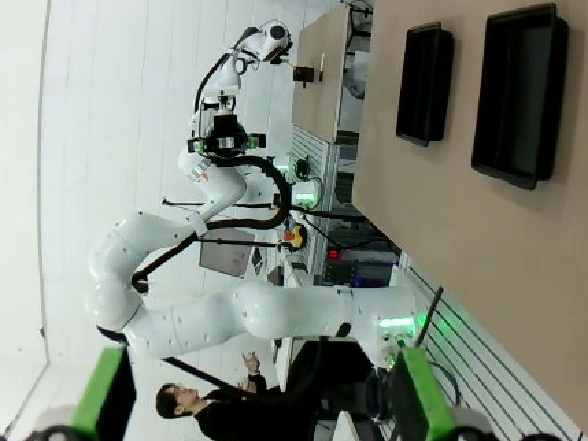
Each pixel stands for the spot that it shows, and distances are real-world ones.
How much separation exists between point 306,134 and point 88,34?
1781mm

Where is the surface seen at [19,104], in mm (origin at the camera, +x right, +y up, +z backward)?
(-1935, 830, -3041)

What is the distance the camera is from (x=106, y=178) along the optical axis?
3.314 metres

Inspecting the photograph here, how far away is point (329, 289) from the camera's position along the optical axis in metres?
1.058

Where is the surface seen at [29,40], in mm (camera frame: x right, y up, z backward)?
(-1842, 1279, -2940)

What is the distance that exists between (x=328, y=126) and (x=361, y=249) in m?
0.699

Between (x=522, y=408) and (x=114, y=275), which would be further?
(x=114, y=275)

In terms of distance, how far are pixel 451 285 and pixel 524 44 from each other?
0.335 metres

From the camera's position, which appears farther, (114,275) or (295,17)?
(295,17)

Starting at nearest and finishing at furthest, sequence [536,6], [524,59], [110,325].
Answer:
[536,6] < [524,59] < [110,325]

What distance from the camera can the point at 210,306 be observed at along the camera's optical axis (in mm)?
1017

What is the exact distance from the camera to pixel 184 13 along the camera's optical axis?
10.307 ft

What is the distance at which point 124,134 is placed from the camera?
3266 millimetres

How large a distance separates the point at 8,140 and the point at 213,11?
1737mm

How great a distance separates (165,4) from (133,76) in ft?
1.803

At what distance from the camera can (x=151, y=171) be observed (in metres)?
3.371

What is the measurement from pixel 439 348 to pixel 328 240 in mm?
1250

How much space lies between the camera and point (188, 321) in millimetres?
999

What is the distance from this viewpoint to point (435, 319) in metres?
0.982

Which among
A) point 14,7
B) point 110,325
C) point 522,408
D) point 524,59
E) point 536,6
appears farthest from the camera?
point 14,7

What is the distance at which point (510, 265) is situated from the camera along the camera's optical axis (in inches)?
20.62

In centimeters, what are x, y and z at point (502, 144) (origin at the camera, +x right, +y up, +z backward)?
(25.1, 9.0, -55.1)

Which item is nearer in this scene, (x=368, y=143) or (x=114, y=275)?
(x=114, y=275)
